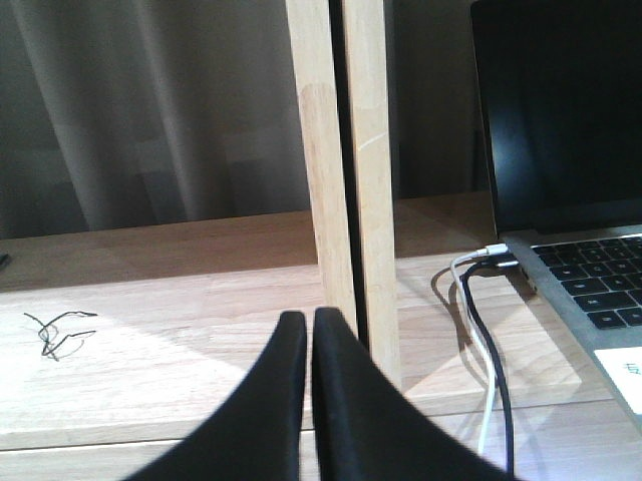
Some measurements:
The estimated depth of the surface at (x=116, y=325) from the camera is 42.3 centimetres.
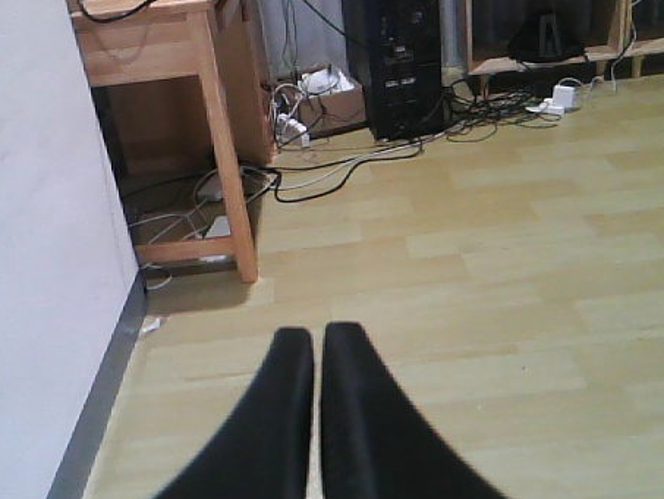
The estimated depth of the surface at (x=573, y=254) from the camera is 182.2 centimetres.
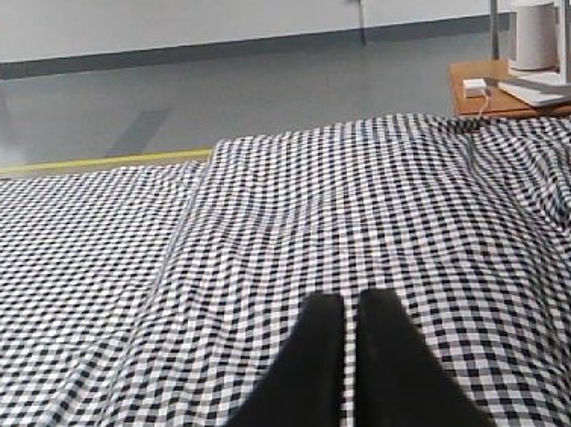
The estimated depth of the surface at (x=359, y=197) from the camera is 113.6 centimetres.
